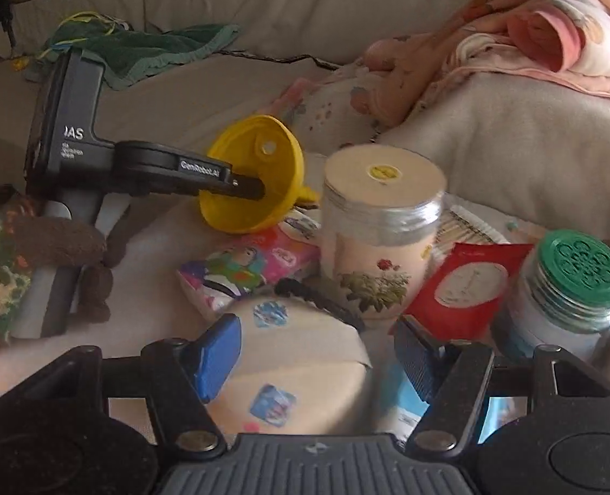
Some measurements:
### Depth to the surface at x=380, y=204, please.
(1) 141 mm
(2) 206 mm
(2)

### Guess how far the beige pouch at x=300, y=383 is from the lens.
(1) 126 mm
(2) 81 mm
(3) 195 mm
(3)

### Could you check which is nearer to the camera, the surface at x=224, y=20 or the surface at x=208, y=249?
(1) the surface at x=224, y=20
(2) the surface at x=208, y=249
(2)

